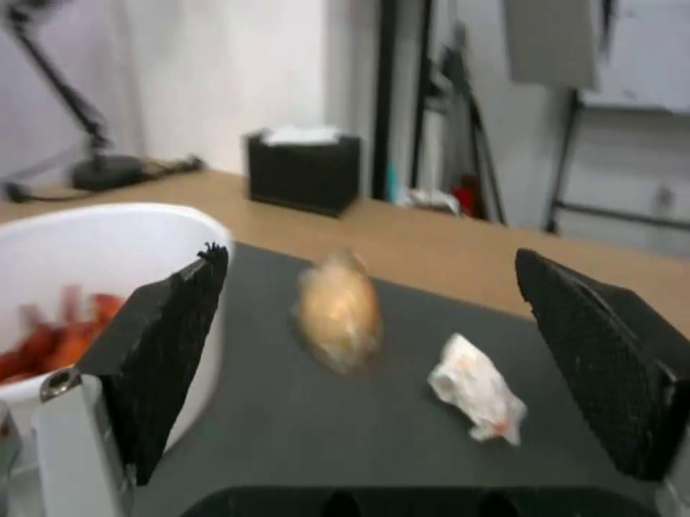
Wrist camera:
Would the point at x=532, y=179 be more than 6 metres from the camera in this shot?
No.
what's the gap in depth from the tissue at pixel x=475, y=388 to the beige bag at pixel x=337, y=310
About 0.061 metres.
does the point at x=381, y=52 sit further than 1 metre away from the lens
No.
